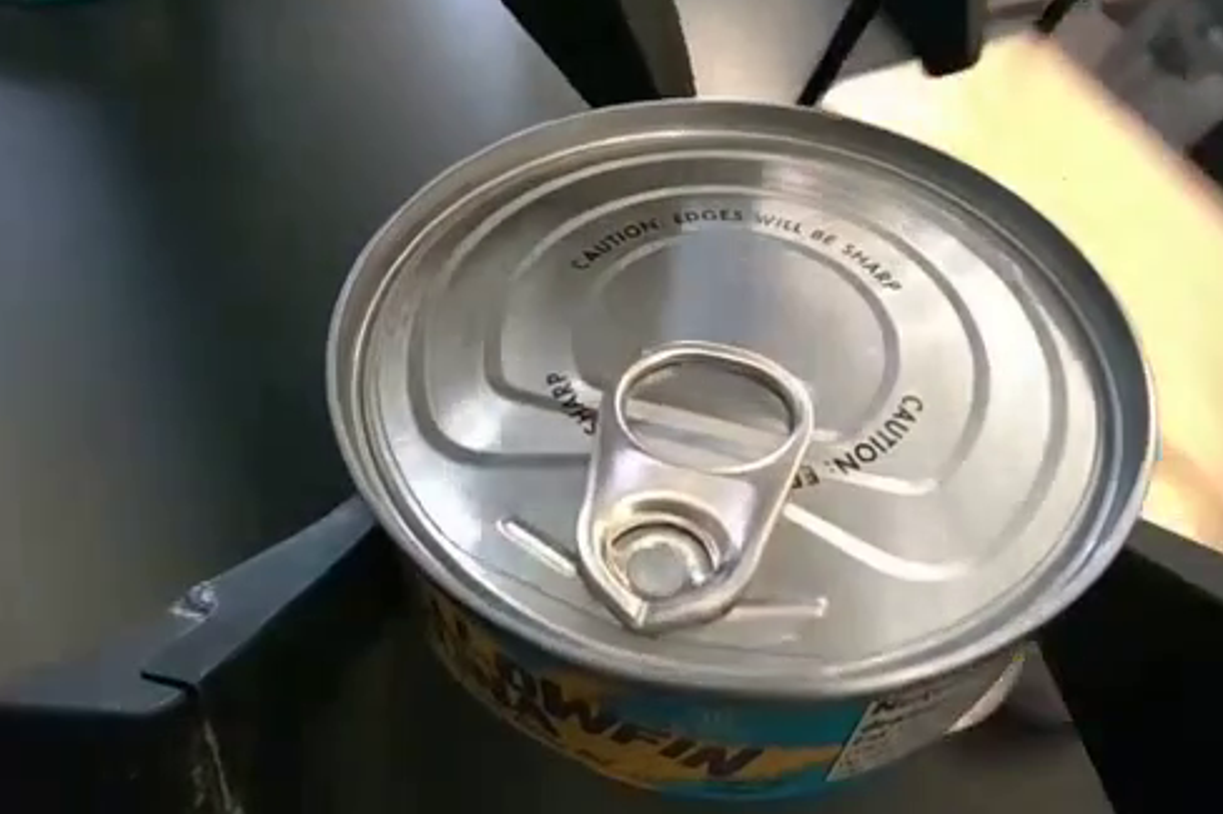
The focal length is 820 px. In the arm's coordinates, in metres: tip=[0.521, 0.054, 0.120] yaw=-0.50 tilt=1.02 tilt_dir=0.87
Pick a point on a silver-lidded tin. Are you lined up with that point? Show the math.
Silver-lidded tin: pixel (735, 529)
Going straight down, the gripper lands at: (738, 530)
Gap right in the image ≈ -0.013 m
Gap up in the image ≈ -0.016 m
Image right, in the arm's axes = (cos(yaw), sin(yaw)) = (cos(-0.50), sin(-0.50)) = (0.878, -0.479)
Image up, in the arm's axes = (-sin(yaw), cos(yaw)) = (0.479, 0.878)
Move = gap right · image right + gap up · image up = -0.013 · (0.878, -0.479) + (-0.016) · (0.479, 0.878) = (-0.019, -0.008) m
Target = tip + move = (0.521, 0.054) + (-0.019, -0.008) = (0.502, 0.046) m
Length of the move = √((-0.019)² + (-0.008)²) = 0.021 m
Lined up (within 0.02 m)? 0.021 ≥ 0.02, so no
